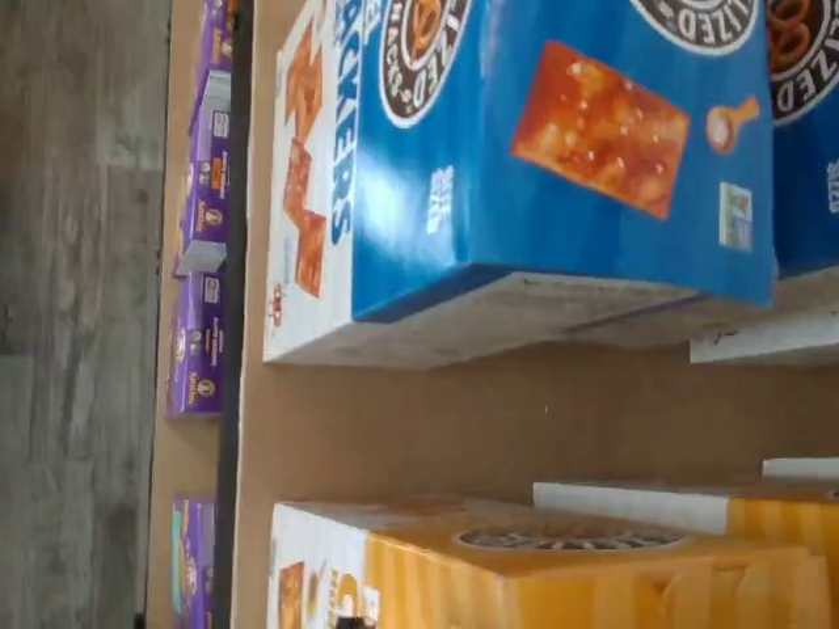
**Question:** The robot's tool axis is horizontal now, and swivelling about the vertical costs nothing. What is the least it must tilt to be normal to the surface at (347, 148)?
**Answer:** approximately 2°

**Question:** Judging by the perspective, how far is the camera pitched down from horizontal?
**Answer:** approximately 67°

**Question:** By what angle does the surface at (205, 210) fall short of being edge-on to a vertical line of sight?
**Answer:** approximately 85°

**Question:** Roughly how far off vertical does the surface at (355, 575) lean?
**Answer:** approximately 0°

